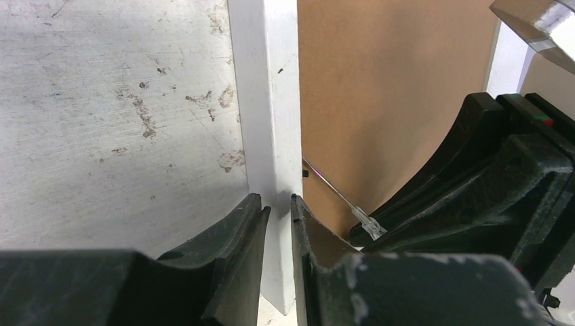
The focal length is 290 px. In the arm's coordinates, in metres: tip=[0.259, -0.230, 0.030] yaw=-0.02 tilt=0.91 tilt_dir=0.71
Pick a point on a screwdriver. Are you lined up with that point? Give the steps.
Screwdriver: pixel (370, 224)
Going straight down, the gripper lands at: (275, 200)
Error right in the image ≈ 0.064 m
Error up in the image ≈ -0.031 m
Image right, in the arm's axes = (cos(yaw), sin(yaw)) = (cos(-0.02), sin(-0.02)) = (1.000, -0.020)
Image up, in the arm's axes = (-sin(yaw), cos(yaw)) = (0.020, 1.000)
Move = error right · image right + error up · image up = 0.064 · (1.000, -0.020) + (-0.031) · (0.020, 1.000) = (0.063, -0.032) m
Goal = tip + move = (0.259, -0.230) + (0.063, -0.032) = (0.322, -0.262) m
Length of the move = √(0.063² + (-0.032)²) = 0.071 m
Lined up (within 0.02 m)? 0.071 ≥ 0.02, so no
